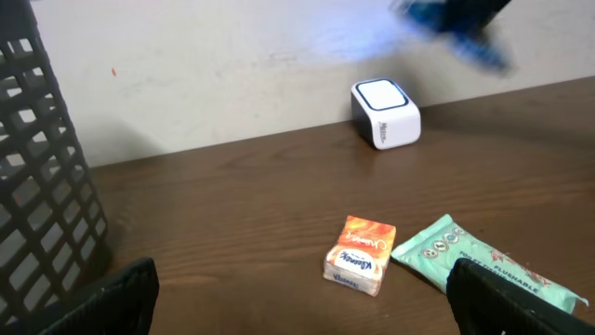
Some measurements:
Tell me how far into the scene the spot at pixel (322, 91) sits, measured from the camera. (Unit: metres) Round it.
0.61 metres
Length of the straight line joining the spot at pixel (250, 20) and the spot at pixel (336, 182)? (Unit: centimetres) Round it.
32 centimetres
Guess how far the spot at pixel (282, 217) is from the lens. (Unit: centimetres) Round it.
40 centimetres
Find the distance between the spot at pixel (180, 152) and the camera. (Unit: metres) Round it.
0.62 metres
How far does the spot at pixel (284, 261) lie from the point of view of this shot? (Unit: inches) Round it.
13 inches
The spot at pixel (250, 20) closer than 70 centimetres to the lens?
Yes
